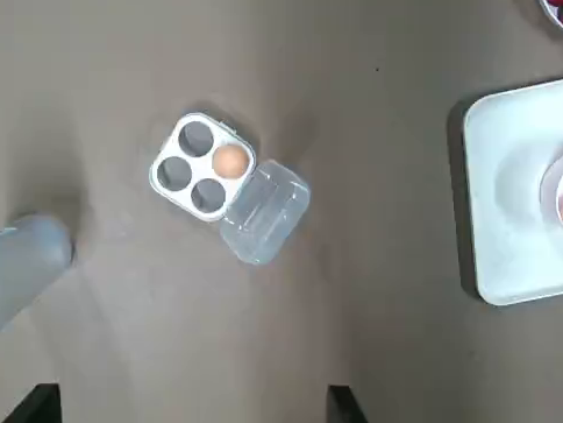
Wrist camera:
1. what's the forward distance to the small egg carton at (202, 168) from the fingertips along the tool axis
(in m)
Roughly 0.376m ahead of the tips.
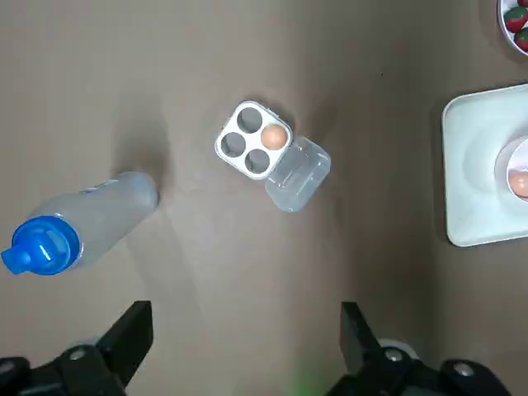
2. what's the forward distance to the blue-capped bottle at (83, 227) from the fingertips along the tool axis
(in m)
Roughly 0.192m ahead of the tips.
